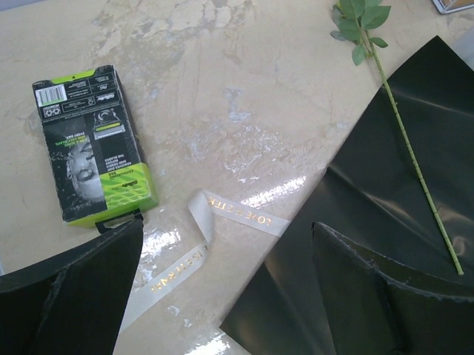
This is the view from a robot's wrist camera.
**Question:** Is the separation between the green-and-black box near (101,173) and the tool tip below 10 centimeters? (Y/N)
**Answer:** N

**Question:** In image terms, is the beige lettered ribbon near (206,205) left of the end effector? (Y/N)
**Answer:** Y

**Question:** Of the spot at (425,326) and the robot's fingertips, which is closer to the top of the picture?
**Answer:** the robot's fingertips

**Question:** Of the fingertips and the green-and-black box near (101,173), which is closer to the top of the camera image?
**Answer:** the green-and-black box near (101,173)

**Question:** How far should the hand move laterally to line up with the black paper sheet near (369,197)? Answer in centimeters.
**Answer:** right 19.0

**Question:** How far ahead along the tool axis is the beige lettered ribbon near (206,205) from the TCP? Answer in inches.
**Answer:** 5.4

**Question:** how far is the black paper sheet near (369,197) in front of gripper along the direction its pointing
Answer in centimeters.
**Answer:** 17.1

